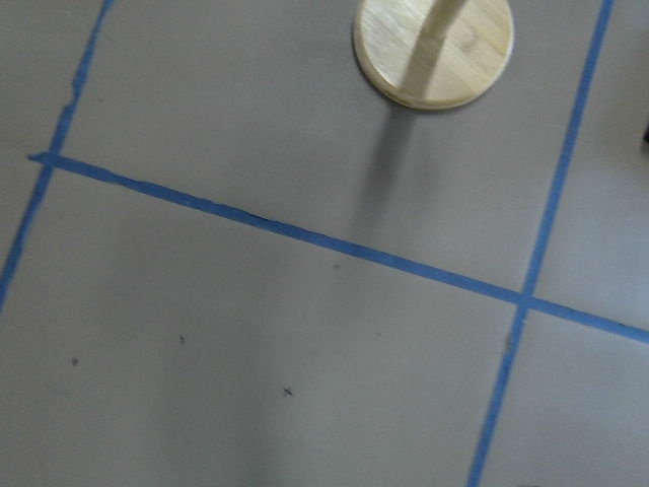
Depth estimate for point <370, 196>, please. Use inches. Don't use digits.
Fifteen inches.
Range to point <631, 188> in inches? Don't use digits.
Sixteen inches.
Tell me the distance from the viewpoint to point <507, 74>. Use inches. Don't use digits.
Sixteen inches.
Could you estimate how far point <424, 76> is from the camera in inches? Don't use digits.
Fifteen inches.
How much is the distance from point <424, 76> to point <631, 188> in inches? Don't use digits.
Eight inches.
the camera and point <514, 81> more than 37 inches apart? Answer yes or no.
No.
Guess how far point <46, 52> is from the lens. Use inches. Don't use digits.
Fifteen inches.
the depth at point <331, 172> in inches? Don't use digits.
Fifteen inches.
